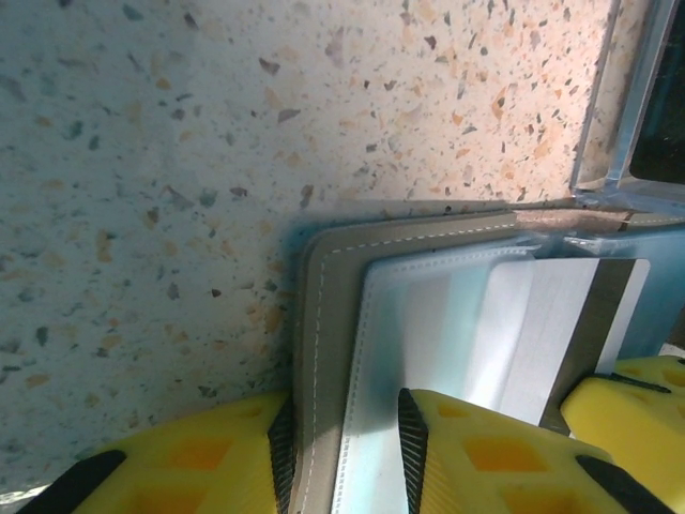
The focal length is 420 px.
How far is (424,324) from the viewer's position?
93 mm

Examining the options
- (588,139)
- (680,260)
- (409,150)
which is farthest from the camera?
(680,260)

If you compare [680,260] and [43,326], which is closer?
[43,326]

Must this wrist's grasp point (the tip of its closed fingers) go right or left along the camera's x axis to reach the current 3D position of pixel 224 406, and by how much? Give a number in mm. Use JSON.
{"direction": "left", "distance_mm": 24}

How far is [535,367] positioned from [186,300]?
9.8cm

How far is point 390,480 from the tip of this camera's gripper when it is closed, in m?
0.03

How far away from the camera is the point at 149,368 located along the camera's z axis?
0.235 ft

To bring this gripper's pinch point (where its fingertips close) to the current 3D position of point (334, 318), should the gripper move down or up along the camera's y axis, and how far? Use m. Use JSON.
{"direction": "up", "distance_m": 0.022}

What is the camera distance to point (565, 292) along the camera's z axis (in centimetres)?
11.2

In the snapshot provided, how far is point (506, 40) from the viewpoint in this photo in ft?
0.27

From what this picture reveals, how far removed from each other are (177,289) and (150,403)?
0.075 feet

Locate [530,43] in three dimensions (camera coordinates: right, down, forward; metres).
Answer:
(0.039, -0.044, 0.086)

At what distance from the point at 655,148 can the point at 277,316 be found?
10.1cm

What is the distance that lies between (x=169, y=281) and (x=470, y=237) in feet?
0.21

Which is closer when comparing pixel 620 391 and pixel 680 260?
pixel 620 391

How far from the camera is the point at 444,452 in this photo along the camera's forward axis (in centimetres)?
6.2

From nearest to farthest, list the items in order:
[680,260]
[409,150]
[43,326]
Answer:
[43,326] → [409,150] → [680,260]

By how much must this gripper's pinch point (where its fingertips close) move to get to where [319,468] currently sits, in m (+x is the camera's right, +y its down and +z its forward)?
(-0.007, 0.015, 0.002)

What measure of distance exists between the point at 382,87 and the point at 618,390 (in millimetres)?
110

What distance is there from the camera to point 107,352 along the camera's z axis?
0.07 m

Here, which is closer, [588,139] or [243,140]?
[243,140]

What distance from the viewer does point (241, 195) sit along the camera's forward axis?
0.07 m

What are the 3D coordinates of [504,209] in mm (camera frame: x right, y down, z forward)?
(40, -12, 102)

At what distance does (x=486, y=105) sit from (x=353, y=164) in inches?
1.31

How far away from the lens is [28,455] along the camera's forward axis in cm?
6.7

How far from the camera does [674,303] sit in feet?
0.52

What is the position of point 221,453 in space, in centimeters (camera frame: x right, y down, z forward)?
(-1.9, 3.0, 6.4)
